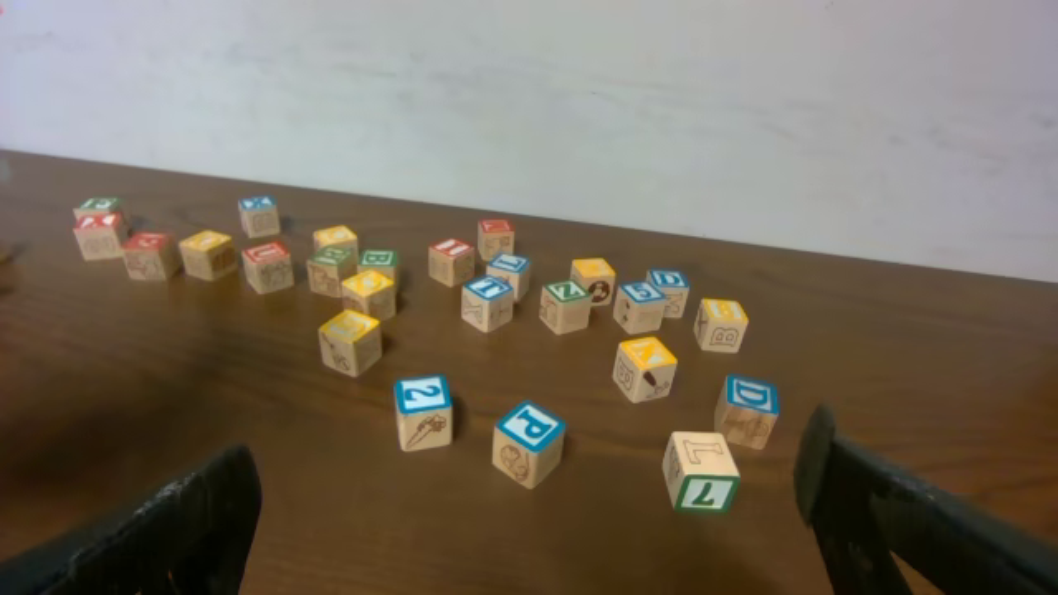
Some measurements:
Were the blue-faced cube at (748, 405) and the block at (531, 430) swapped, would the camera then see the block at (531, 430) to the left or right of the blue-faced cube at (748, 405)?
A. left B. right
B
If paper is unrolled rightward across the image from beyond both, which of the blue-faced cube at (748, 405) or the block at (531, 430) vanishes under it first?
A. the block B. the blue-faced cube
A
